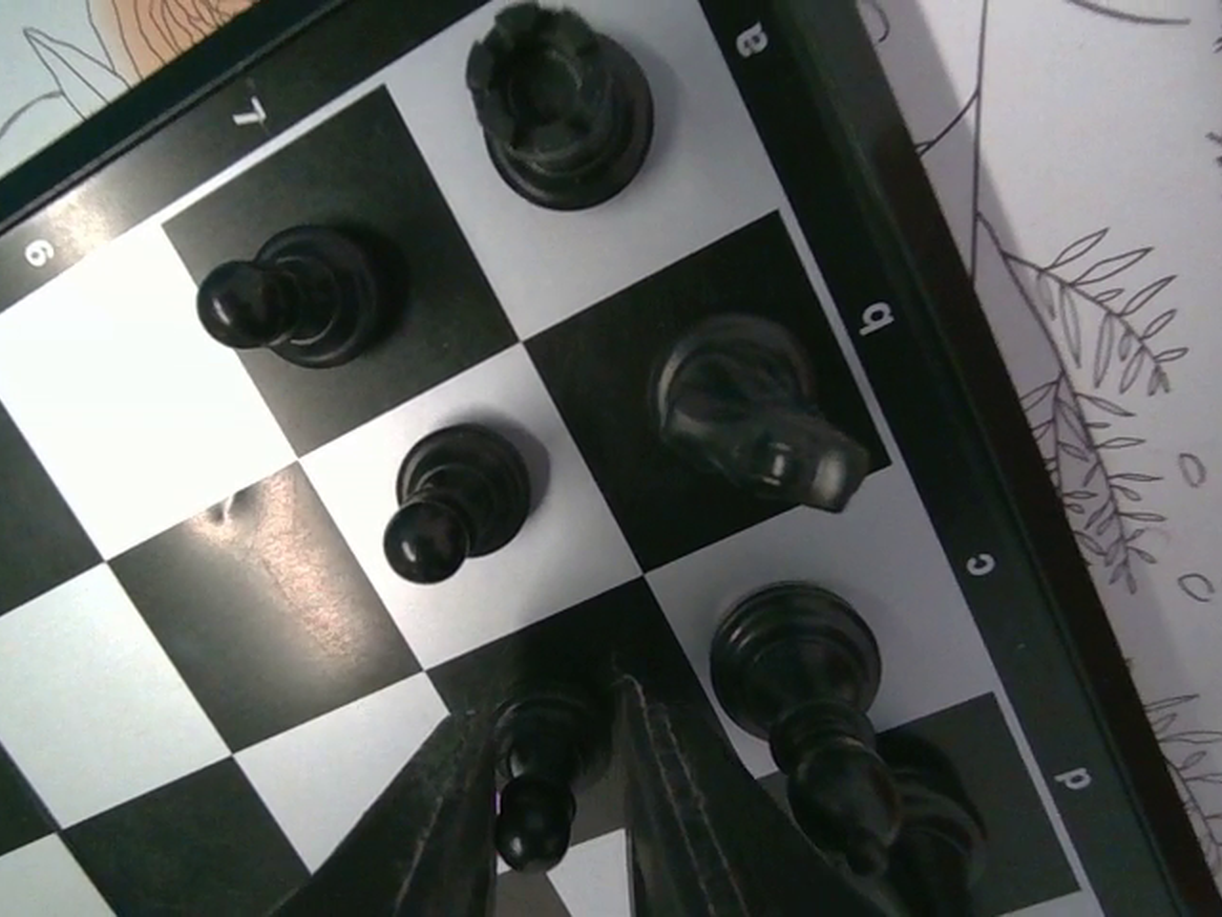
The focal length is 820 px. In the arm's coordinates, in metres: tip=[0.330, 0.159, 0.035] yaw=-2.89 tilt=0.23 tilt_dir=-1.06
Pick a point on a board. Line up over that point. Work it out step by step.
Board: at (107, 673)
Spot straight below the gripper: (575, 757)
Offset right in the image ≈ -0.066 m
Offset up in the image ≈ 0.003 m
Image right, in the arm's axes = (cos(yaw), sin(yaw)) = (cos(-2.89), sin(-2.89)) = (-0.969, -0.249)
Image up, in the arm's axes = (-sin(yaw), cos(yaw)) = (0.249, -0.969)
Move = offset right * image right + offset up * image up = -0.066 * (-0.969, -0.249) + 0.003 * (0.249, -0.969) = (0.065, 0.014) m
Target = tip + move = (0.330, 0.159) + (0.065, 0.014) = (0.395, 0.173) m
Distance to move = sqrt(0.065^2 + 0.014^2) = 0.066 m
Lined up already (within 0.02 m)? 0.066 >= 0.02, so no
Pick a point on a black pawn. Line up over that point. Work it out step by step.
Black pawn: at (463, 472)
Spot straight below the gripper: (575, 757)
Offset right in the image ≈ -0.012 m
Offset up in the image ≈ 0.034 m
Image right, in the arm's axes = (cos(yaw), sin(yaw)) = (cos(-2.89), sin(-2.89)) = (-0.969, -0.249)
Image up, in the arm's axes = (-sin(yaw), cos(yaw)) = (0.249, -0.969)
Move = offset right * image right + offset up * image up = -0.012 * (-0.969, -0.249) + 0.034 * (0.249, -0.969) = (0.020, -0.030) m
Target = tip + move = (0.330, 0.159) + (0.020, -0.030) = (0.350, 0.129) m
Distance to move = sqrt(0.020^2 + (-0.030)^2) = 0.036 m
Lined up already (within 0.02 m)? 0.036 >= 0.02, so no
